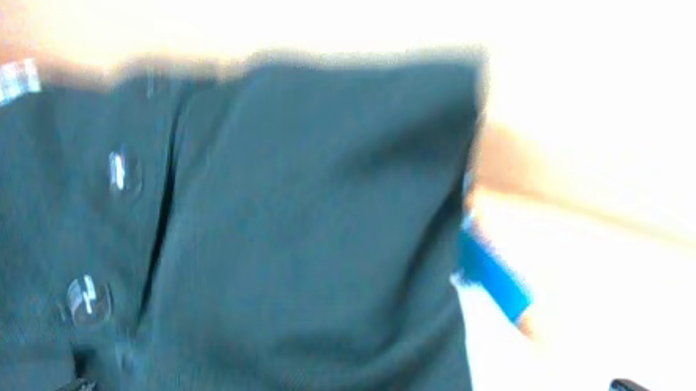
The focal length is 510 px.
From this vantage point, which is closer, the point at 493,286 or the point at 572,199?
the point at 493,286

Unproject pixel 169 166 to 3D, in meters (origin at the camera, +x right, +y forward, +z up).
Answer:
(-0.058, 0.169, 0.009)

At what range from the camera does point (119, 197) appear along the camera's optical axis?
0.533 feet

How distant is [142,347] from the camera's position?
0.459 feet

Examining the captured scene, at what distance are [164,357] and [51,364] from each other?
0.034 m

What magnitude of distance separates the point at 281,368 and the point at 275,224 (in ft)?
0.122

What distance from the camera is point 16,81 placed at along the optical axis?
0.640ft

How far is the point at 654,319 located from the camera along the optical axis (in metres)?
0.319

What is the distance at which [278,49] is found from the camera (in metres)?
0.315

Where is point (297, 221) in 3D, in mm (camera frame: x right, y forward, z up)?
(-13, 137, -7)

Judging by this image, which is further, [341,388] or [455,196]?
[455,196]

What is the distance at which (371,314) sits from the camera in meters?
0.130

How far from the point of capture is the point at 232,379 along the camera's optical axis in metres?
0.126

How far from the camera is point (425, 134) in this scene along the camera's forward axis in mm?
142

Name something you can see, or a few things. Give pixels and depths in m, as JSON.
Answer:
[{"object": "black shirt", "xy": [264, 286], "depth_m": 0.133}]

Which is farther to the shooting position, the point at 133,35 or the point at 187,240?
the point at 133,35

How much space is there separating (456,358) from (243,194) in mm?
76

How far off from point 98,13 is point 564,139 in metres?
0.302
